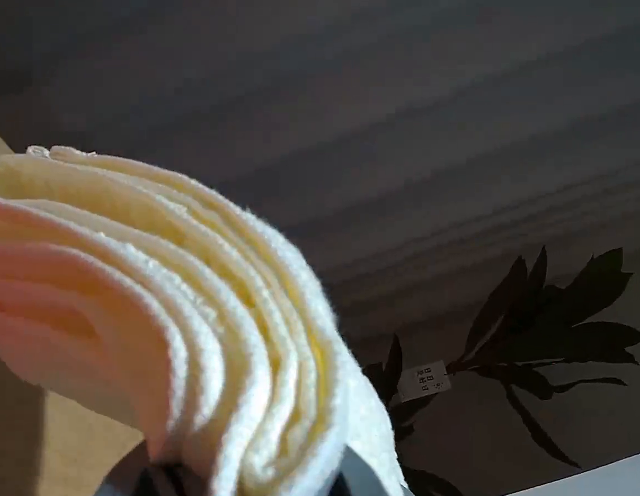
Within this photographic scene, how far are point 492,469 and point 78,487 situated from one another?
3.974 ft

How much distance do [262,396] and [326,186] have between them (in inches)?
42.85

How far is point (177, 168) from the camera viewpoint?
1.060 metres

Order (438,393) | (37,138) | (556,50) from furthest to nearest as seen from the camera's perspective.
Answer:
(438,393)
(556,50)
(37,138)

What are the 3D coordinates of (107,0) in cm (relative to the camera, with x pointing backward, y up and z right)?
(-80.9, 39.8, -33.0)

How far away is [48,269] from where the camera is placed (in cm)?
10.9

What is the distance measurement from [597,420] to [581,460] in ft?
0.381

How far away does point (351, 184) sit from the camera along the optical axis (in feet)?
3.885

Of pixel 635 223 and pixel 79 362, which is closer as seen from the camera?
pixel 79 362

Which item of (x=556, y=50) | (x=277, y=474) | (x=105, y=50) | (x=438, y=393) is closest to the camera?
(x=277, y=474)

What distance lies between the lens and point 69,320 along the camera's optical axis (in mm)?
111

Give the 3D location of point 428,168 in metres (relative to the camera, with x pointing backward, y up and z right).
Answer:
(-1.198, 0.173, 0.241)

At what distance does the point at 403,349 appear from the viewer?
4.659ft

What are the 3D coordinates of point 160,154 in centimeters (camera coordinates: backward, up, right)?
(-103.1, 18.7, -30.8)

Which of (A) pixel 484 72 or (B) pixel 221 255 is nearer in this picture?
(B) pixel 221 255

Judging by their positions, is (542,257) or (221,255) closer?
(221,255)

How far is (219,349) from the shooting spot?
10.2 cm

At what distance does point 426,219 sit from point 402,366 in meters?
0.368

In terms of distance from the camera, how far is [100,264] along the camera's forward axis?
10.6cm

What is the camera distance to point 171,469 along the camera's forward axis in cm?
9.5

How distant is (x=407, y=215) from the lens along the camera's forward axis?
1291mm

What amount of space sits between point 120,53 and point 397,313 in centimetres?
104.0

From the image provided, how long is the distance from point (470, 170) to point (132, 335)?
3.940 feet
